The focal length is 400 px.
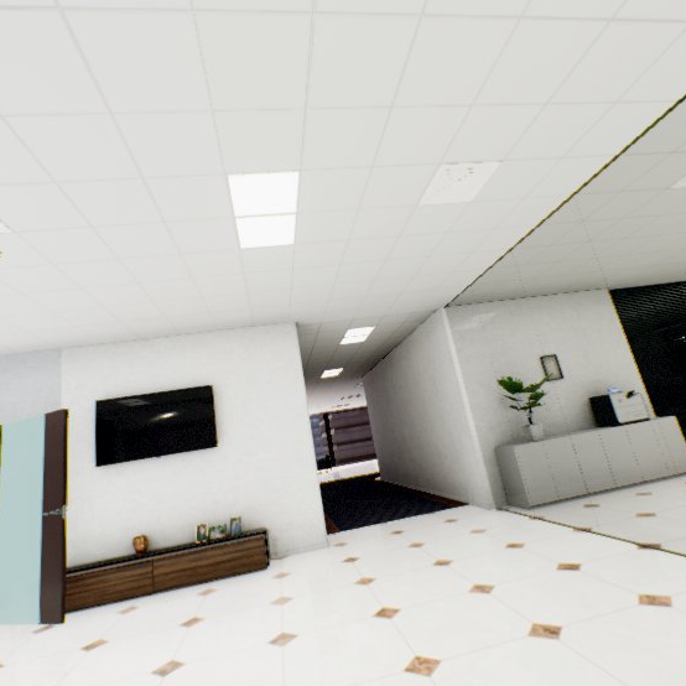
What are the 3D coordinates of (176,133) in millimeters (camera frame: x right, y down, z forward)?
(-926, -1167, 2149)

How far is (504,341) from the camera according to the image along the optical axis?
635 centimetres

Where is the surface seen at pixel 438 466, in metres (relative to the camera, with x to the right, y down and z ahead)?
(1.71, 2.19, 7.19)

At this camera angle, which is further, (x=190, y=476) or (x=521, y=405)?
(x=521, y=405)

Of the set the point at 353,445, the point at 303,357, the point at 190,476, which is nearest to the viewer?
the point at 190,476

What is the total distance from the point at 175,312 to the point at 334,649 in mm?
3663

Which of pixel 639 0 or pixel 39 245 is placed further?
pixel 39 245

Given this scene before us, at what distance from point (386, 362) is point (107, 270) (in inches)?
270

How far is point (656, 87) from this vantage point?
97.3 inches

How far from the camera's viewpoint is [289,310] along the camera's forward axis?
524 cm

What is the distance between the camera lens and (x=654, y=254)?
5.60 metres

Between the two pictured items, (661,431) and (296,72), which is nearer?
(296,72)

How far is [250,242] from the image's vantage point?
340cm

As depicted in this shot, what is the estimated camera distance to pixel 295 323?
5.75 m

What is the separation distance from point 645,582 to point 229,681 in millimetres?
2740

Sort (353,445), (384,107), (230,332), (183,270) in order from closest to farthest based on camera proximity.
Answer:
(384,107) < (183,270) < (230,332) < (353,445)

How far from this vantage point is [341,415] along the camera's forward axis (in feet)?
259

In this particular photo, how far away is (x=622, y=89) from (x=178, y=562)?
564 centimetres

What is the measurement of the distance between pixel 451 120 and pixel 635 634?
10.0ft

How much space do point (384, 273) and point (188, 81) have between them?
3008mm

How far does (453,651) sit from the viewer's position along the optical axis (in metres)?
2.29

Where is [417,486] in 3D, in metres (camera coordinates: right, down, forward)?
(1.56, 2.99, 8.44)

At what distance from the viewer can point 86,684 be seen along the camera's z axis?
8.52 ft
